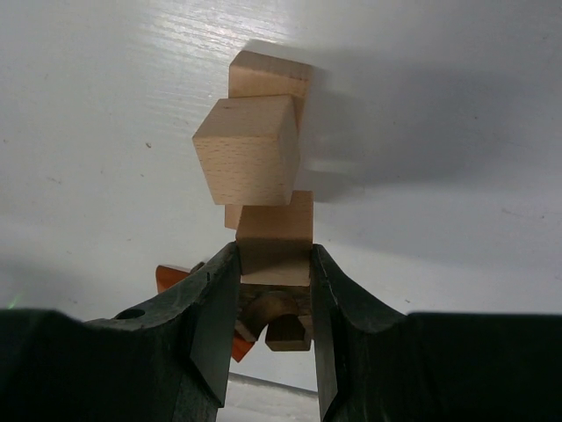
point (396, 48)/point (156, 131) farther from lens = Point (156, 131)
point (457, 118)/point (416, 258) farther from lens = Point (416, 258)
point (547, 187)/point (444, 22) farther from lens = Point (547, 187)
point (493, 207) distance to camera = 164 millimeters
3D dist point (493, 207) to point (156, 131) = 166 millimeters
